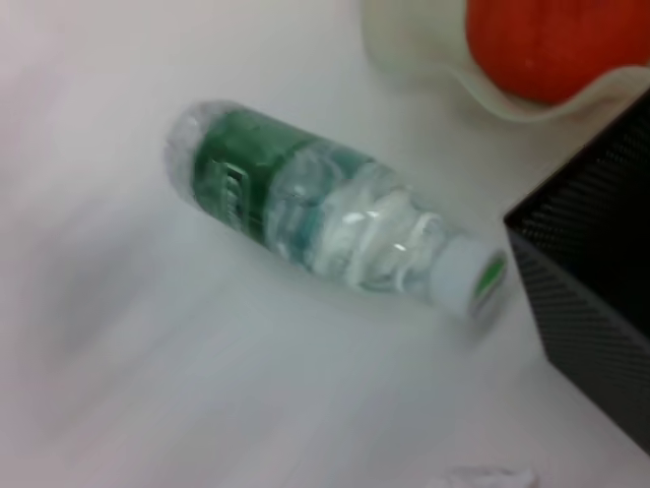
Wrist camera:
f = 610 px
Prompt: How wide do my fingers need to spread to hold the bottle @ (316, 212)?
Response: 57 mm

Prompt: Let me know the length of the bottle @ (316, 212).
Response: 179 mm

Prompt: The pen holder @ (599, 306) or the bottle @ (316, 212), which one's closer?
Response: The pen holder

